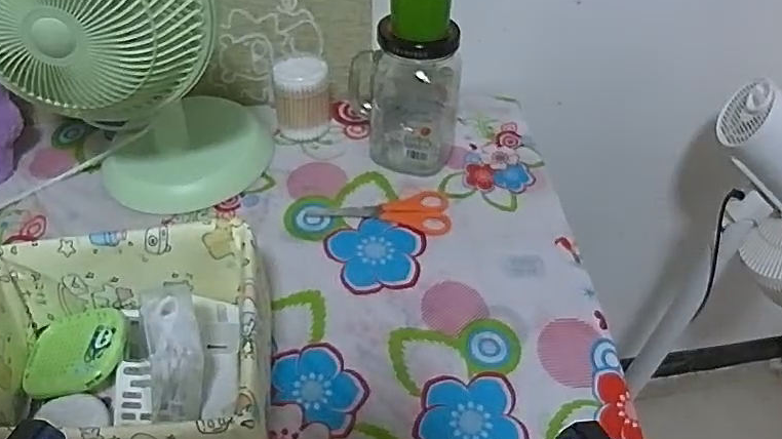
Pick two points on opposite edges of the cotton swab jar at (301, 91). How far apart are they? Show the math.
Real span ~ 8.3 cm
Edges: (298, 57), (305, 137)
Span in pixels = sqrt((305 - 298)**2 + (137 - 57)**2) = 80 px
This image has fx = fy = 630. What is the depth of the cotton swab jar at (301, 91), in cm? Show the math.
Depth = focal length * real span / span in pixels = 630 * 8.3 / 80 = 65.4 cm
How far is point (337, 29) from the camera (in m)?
0.641
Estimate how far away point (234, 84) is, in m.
0.685
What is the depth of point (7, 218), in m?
0.589
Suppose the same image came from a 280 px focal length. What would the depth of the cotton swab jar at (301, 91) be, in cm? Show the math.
Depth = focal length * real span / span in pixels = 280 * 8.3 / 80 = 29.1 cm
